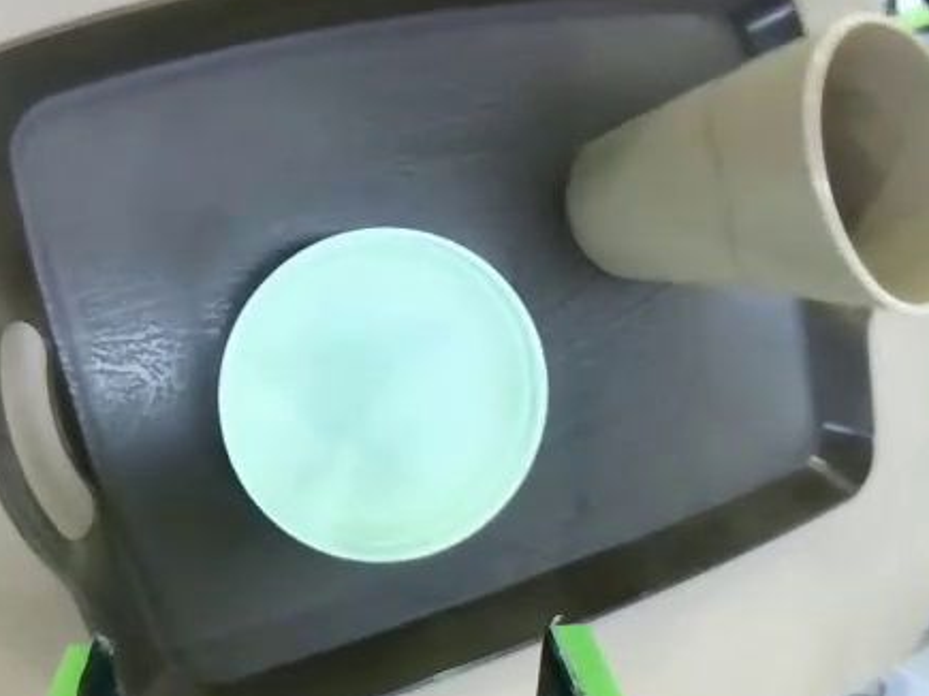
If the image were rotated by four quarter turns, would the brown-tan cup at (814, 176) sit on the right or left?
right

In which direction, right or left, would the brown-tan cup at (814, 176) travel across the frame if it were taken away from the middle?
right

